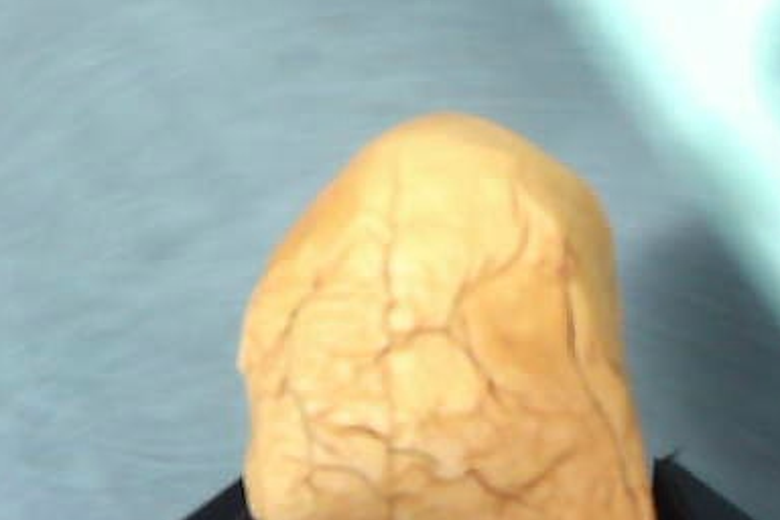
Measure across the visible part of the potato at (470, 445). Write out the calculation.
Real span ≈ 4.7 cm
Endpoints: (247, 476), (637, 422)
Apparent span = sqrt((637 - 247)^2 + (476 - 422)^2) = 394 px
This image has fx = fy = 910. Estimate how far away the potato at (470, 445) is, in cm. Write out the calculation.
Depth = focal length * real span / apparent span = 910 * 4.7 / 394 = 10.9 cm
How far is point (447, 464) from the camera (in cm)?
10.0
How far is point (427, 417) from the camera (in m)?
0.102
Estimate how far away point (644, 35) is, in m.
0.193
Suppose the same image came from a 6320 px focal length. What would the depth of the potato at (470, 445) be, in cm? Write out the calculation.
Depth = focal length * real span / apparent span = 6320 * 4.7 / 394 = 75.4 cm
